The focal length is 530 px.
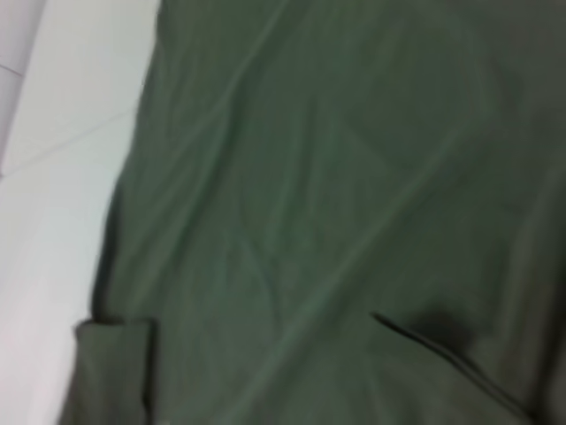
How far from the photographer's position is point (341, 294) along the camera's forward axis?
0.31 meters

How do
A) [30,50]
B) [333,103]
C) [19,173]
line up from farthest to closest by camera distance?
[30,50], [19,173], [333,103]

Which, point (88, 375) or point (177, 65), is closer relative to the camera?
point (88, 375)

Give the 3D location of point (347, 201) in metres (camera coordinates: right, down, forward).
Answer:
(0.036, -0.008, 0.329)

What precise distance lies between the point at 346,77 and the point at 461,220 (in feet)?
0.46

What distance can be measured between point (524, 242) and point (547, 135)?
52 millimetres

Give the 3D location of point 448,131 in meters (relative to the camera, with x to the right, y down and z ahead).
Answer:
(0.087, -0.045, 0.293)

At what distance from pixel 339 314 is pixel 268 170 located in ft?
0.42

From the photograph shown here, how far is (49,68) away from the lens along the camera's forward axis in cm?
81.3

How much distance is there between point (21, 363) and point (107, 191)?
0.680ft

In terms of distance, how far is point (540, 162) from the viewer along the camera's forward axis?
0.25m

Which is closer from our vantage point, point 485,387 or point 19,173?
point 485,387

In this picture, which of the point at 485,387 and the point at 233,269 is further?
the point at 233,269

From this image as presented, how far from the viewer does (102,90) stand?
2.129 ft

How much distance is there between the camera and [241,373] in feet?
1.14

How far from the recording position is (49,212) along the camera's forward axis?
649mm

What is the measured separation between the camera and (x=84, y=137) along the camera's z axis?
25.29 inches

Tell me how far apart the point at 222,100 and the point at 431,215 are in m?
0.24

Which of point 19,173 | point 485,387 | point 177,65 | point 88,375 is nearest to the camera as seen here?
point 485,387

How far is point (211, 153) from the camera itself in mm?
447

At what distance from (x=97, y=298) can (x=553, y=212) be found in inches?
15.23

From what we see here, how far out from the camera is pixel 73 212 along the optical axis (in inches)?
23.67

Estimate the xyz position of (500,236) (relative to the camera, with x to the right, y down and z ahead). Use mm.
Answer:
(101, 11, 257)
